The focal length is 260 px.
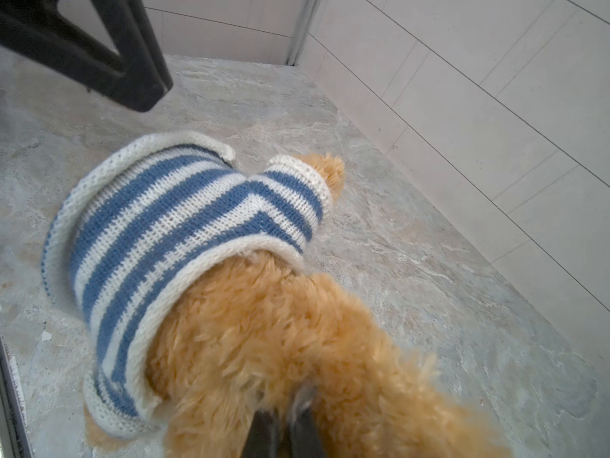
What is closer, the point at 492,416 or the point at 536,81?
the point at 492,416

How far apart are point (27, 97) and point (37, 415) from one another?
37.5cm

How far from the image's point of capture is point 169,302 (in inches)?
3.33

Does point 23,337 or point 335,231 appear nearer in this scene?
point 23,337

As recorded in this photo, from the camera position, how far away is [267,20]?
699mm

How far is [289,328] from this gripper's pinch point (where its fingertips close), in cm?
2.3

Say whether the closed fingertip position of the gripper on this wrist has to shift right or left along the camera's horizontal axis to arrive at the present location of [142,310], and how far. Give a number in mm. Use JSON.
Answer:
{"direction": "left", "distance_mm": 46}

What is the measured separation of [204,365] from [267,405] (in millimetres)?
30

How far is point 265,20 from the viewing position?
695mm

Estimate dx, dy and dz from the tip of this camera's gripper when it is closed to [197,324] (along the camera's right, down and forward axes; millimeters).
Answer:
(-29, -23, 0)

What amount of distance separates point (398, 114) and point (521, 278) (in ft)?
1.397

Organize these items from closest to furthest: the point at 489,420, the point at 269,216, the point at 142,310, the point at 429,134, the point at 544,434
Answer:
the point at 142,310
the point at 269,216
the point at 489,420
the point at 544,434
the point at 429,134

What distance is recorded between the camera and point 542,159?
0.527 meters

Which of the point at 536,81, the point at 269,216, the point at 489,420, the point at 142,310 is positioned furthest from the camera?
the point at 536,81

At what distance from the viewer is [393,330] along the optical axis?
0.358 metres

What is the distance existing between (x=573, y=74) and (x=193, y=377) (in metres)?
0.671

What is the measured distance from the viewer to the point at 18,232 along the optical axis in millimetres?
220

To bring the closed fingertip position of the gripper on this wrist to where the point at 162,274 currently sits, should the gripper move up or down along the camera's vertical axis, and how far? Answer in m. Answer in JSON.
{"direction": "up", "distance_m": 0.041}

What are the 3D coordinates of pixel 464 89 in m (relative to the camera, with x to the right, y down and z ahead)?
(0.314, -0.257, 0.575)

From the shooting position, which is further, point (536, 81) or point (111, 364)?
point (536, 81)

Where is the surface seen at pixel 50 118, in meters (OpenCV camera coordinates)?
(-0.335, -0.136, 0.311)

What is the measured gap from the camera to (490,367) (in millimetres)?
402

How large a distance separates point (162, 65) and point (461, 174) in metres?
0.637

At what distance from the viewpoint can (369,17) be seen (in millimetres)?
660

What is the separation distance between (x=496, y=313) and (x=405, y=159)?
0.366m

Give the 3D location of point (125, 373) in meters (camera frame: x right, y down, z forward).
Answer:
(-0.066, 0.049, 0.084)

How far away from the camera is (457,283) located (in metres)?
0.491
